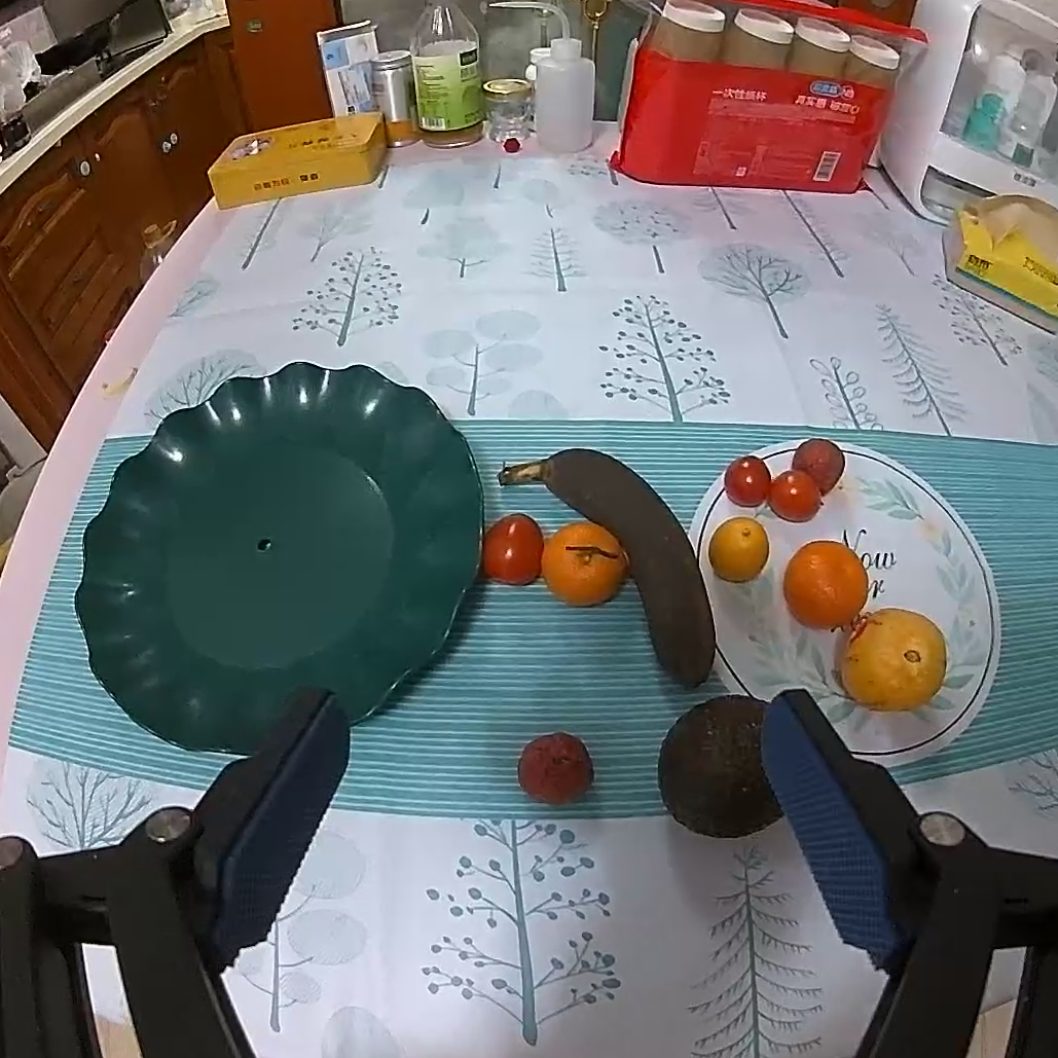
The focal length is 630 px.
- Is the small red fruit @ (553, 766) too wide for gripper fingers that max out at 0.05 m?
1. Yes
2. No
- 2
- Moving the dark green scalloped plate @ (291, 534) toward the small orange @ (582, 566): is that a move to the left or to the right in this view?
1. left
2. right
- 2
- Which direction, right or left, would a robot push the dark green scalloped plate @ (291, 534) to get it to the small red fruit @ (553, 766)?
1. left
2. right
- 2
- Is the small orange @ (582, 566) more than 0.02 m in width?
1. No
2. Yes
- 2
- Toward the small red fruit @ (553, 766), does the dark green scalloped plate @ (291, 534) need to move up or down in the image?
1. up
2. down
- 2
